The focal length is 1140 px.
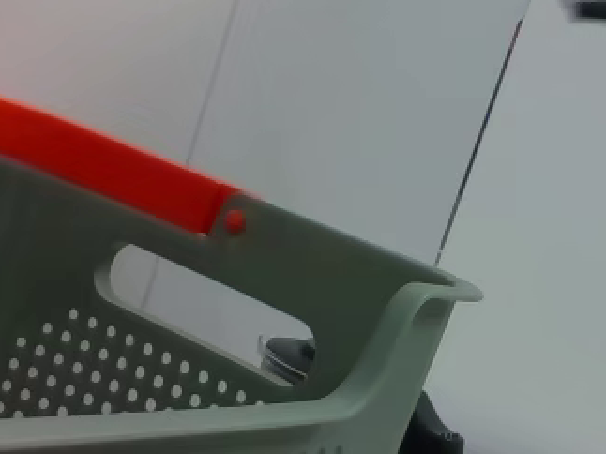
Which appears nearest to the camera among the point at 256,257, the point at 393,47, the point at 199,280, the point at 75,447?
the point at 75,447

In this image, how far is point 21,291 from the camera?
1.616 ft

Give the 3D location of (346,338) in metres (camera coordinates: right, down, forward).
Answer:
(0.016, 0.041, 0.417)

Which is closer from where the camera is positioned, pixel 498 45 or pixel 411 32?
pixel 411 32

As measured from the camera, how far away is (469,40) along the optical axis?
2.944ft

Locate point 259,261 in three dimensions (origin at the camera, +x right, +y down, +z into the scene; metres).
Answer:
(-0.017, 0.013, 0.445)

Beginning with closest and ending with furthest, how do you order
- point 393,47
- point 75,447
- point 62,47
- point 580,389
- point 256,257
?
point 75,447, point 256,257, point 62,47, point 393,47, point 580,389

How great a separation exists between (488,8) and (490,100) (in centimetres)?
9.3

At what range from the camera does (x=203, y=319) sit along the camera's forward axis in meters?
0.715

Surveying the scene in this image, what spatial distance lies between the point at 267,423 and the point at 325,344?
150 mm

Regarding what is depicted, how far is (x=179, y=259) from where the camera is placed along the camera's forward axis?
1.525ft

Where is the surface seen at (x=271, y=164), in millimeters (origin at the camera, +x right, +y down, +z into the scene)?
(-20, -39, 720)

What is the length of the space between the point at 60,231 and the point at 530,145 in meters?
0.565

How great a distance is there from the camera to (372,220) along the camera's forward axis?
0.851 meters

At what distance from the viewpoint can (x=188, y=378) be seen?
457 mm

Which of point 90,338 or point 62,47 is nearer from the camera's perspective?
point 90,338

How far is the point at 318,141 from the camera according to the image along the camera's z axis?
75.8 centimetres

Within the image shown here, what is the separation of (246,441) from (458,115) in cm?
67.4

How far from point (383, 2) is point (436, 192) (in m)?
0.203

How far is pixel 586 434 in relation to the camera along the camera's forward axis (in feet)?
3.042

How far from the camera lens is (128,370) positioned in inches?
18.49

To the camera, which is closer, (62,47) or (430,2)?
(62,47)

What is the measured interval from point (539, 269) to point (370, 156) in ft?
0.728
